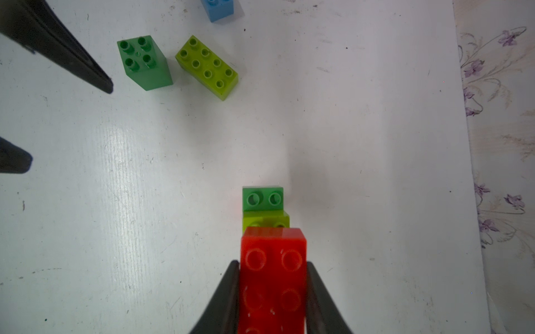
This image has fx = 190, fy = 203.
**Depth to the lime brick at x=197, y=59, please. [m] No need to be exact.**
0.21 meters

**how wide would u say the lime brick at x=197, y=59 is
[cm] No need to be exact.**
3 centimeters

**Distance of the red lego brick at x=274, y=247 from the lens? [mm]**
87 millimeters

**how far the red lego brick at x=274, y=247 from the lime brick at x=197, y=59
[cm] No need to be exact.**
21 centimeters

